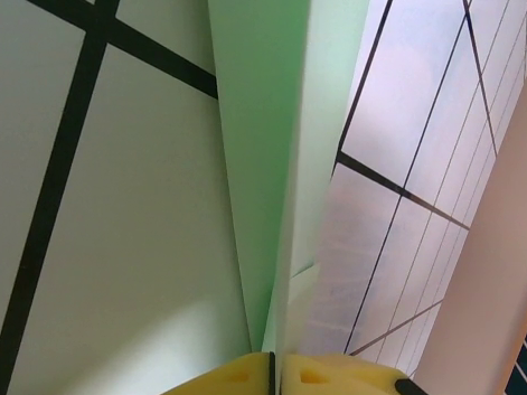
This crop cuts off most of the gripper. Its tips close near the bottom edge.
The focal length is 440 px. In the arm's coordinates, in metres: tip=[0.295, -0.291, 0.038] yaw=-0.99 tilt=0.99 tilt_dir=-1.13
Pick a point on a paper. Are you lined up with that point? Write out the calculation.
Paper: pixel (282, 112)
Spot straight below the gripper: (177, 321)
Gap right in the image ≈ 0.033 m
Gap up in the image ≈ 0.044 m
Image right, in the arm's axes = (cos(yaw), sin(yaw)) = (cos(-0.99), sin(-0.99)) = (0.549, -0.836)
Image up, in the arm's axes = (-sin(yaw), cos(yaw)) = (0.836, 0.549)
Move = gap right · image right + gap up · image up = 0.033 · (0.549, -0.836) + 0.044 · (0.836, 0.549) = (0.055, -0.003) m
Target = tip + move = (0.295, -0.291) + (0.055, -0.003) = (0.350, -0.294) m
Length of the move = √(0.055² + (-0.003)²) = 0.055 m
Lined up (within 0.02 m)? 0.055 ≥ 0.02, so no
